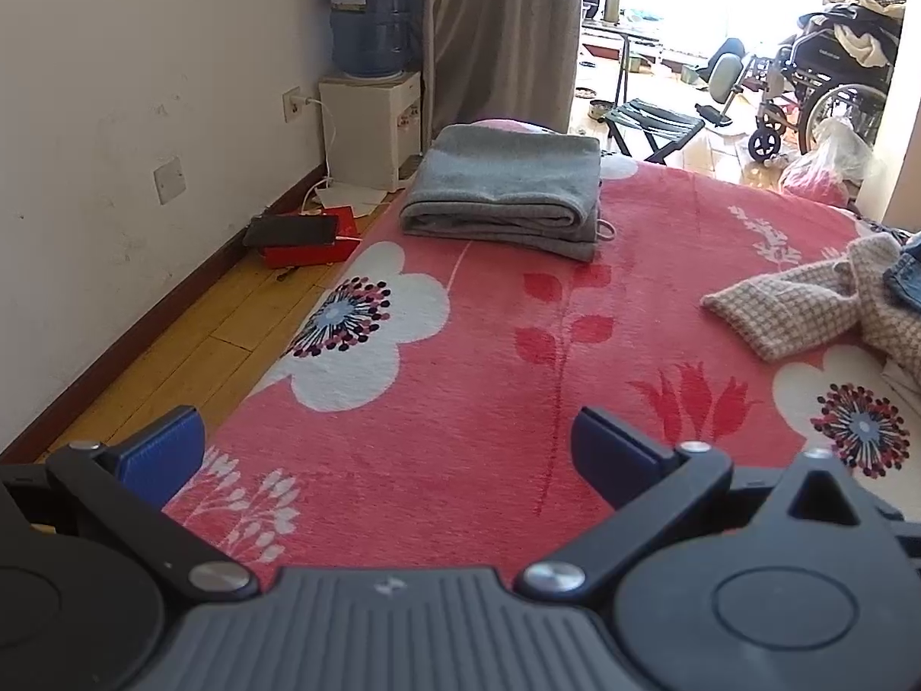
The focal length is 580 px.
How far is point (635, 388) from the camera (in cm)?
57.8
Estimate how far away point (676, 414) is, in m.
0.54
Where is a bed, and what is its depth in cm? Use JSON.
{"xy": [458, 367], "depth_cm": 63.8}
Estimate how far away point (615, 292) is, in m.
0.67
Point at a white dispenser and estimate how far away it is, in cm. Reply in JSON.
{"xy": [372, 132], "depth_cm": 168.6}
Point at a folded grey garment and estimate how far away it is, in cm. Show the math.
Pixel: (504, 189)
Endpoints: (418, 171), (600, 201)
Span in pixels = sqrt((600 - 418)^2 + (201 - 171)^2) = 184 px
Real span ≈ 27.6 cm
Distance from the camera = focal length * real span / span in pixels = 580 * 27.6 / 184 = 87.0 cm
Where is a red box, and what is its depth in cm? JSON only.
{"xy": [307, 249], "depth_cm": 145.4}
